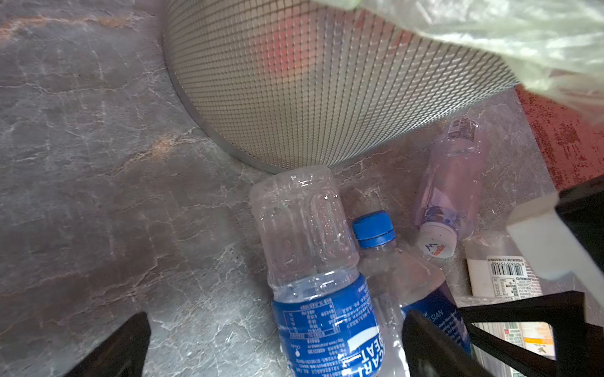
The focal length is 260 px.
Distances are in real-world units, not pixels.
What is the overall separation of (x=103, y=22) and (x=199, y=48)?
10.5cm

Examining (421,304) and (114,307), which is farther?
(421,304)

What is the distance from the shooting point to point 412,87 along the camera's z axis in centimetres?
11.6

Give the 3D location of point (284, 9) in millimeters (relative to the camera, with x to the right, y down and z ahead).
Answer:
(-7, -66, 99)

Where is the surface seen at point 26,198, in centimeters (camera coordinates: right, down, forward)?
(-15.6, 0.5, 13.0)

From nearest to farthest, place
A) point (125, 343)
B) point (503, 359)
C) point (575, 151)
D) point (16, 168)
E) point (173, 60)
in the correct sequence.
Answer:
1. point (125, 343)
2. point (16, 168)
3. point (173, 60)
4. point (503, 359)
5. point (575, 151)

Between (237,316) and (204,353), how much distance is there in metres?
0.028

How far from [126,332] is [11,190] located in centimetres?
12.5

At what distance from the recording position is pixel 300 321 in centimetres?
15.0

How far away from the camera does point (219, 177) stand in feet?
0.640

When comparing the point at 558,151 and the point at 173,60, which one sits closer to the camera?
the point at 173,60

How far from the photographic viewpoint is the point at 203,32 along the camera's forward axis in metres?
0.129

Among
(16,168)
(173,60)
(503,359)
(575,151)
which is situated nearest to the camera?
(16,168)

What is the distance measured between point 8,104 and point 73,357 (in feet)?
0.467

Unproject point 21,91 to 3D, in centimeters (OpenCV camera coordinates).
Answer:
(-17.3, -5.6, 13.9)

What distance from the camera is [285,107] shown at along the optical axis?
0.464 ft

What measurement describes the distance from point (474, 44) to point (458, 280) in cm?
30.5

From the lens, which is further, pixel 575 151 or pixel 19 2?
pixel 575 151

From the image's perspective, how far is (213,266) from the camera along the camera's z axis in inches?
6.96

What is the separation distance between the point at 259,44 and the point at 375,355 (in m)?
0.168

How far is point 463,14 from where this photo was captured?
0.238 ft

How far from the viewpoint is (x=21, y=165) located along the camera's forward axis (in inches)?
5.20

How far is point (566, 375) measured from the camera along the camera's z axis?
0.595 ft
